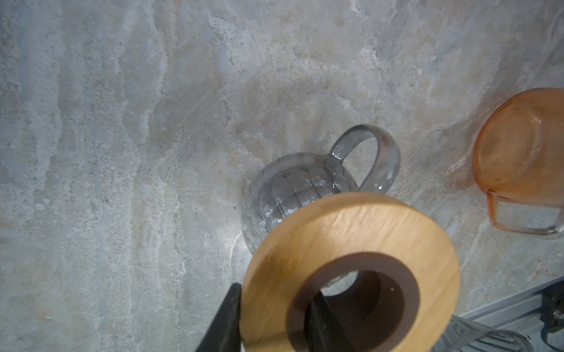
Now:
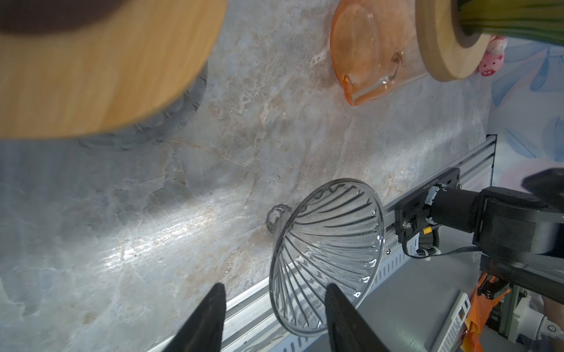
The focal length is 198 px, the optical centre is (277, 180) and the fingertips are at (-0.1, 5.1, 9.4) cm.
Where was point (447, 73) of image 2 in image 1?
out of view
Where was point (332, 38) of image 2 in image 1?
[477, 143]
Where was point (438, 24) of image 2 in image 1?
out of view
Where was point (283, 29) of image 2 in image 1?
[421, 153]
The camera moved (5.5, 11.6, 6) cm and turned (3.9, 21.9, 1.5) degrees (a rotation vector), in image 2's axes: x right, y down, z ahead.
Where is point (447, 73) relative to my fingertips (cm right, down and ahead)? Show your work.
Same point in image 1: out of view, so can't triangulate
Depth by eye ≈ 14.5 cm
Right of the camera ≈ 12.5 cm
Down from the camera ≈ -7.4 cm
Offset = (right, down, depth) − fingertips = (12.5, -7.4, 14.5) − (-0.1, 5.1, 9.4) = (12.6, -12.5, 5.1) cm
Is that point where the fingertips would close? no
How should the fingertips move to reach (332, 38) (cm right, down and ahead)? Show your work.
Same point in image 1: (477, 143)
Lens distortion: small
Without the rotation = (477, 143) rotated by (-3.9, -21.9, -1.5) degrees = (361, 161)
Disparity in y = 161 − 38 = 123 px
Pixels from centre = 161 − 180 = -19 px
Depth = (focal length × move down − pixels from centre × move ahead) / disparity = (198 × 11.6 − (-19) × 6) / 123 = (2296.8 − (-114)) / 123 = 2410.8 / 123 = 19.6 cm
Right of the camera ≈ 5.4 cm
Down from the camera ≈ -13.2 cm
Offset = (right, down, depth) − fingertips = (5.4, -13.2, 19.6) − (-0.1, 5.1, 9.4) = (5.5, -18.3, 10.2) cm
Is that point where the fingertips would close? no
